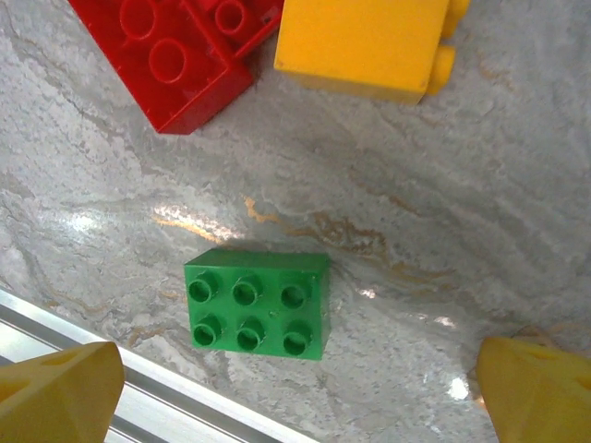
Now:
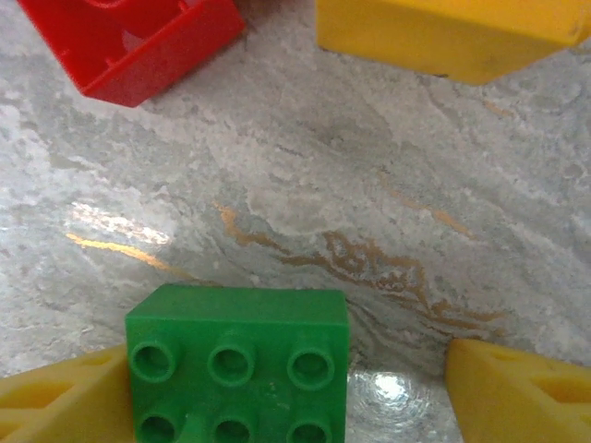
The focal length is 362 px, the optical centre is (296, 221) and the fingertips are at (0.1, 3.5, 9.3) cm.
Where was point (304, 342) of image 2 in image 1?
[289, 280]
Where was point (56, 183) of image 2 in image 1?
[145, 184]
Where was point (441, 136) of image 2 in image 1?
[391, 142]
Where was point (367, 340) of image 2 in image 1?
[348, 290]
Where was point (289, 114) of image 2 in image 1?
[286, 133]
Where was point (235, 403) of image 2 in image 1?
[249, 320]
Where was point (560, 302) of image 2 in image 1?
[492, 264]
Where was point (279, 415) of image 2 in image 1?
[276, 329]
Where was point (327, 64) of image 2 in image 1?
[309, 97]
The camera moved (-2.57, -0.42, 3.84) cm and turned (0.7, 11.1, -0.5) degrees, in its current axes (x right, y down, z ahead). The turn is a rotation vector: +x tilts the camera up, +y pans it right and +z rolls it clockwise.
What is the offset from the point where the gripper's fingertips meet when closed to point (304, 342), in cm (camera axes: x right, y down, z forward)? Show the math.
Match in image 1: (289, 280)
Lens distortion: small
With the camera's turn undone = (289, 280) rotated by (-0.7, -11.1, 0.5) degrees = (217, 286)
Shift in x = 217 - 304 = -87 px
Pixels from centre = 217 - 296 = -79 px
Depth = (focal length · move right - pixels from centre · move ahead) / shift = (362 · (-2.57) - (-79) · 3.84) / (-87) = (-930.34 - (-303.36)) / (-87) = -626.98 / (-87) = 7.2 cm
Right of the camera = (x - centre x) · depth / focal length = (304 - 296) · 7.2 / 362 = 0.2 cm
Down from the camera = (y - centre y) · depth / focal length = (342 - 221) · 7.2 / 362 = 2.4 cm
From the fingertips = (right, down, depth) - fingertips = (0.2, 2.4, 7.2) - (0.1, 3.5, 9.3) = (0.1, -1.1, -2.1) cm
Is that point where the fingertips would close? no
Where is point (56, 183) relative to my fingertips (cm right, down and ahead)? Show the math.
Match in image 1: (145, 184)
Lens distortion: small
With the camera's turn undone = (145, 184) rotated by (-0.7, -11.1, 0.5) degrees = (55, 183)
Shift in x = 55 - 56 = -1 px, too small to triangulate
Estimated depth ≈ 9.1 cm
Right of the camera = (x - centre x) · depth / focal length = (56 - 296) · 9.1 / 362 = -6.0 cm
Down from the camera = (y - centre y) · depth / focal length = (183 - 221) · 9.1 / 362 = -1.0 cm
From the fingertips = (right, down, depth) - fingertips = (-6.0, -1.0, 9.1) - (0.1, 3.5, 9.3) = (-6.1, -4.5, -0.2) cm
Is that point where the fingertips would close? no
